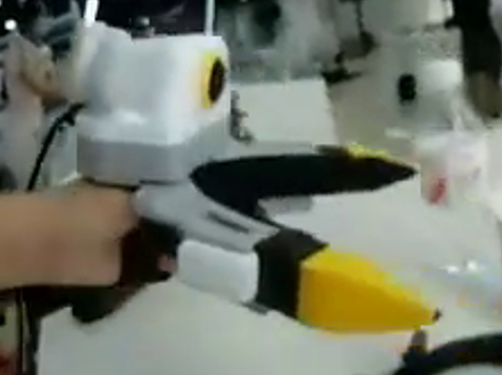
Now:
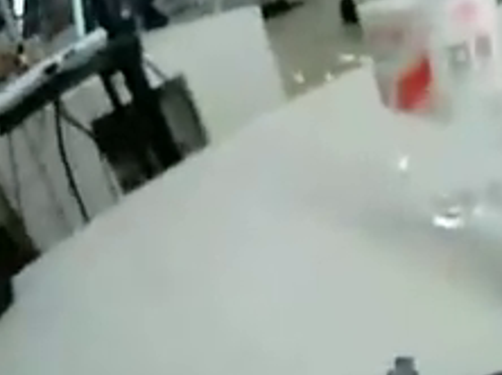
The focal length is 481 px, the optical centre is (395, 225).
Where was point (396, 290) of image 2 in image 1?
hidden
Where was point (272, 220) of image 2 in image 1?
hidden
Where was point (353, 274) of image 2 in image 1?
hidden
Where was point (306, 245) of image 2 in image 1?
hidden
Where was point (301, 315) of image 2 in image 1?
hidden
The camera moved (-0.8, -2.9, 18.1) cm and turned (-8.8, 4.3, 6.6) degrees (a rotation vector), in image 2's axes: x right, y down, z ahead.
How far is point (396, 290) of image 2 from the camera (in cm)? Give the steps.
Same point in image 1: hidden, so can't triangulate
Depth ≈ 20.9 cm
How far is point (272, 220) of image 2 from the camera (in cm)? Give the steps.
Same point in image 1: hidden, so can't triangulate
Depth ≈ 28.5 cm
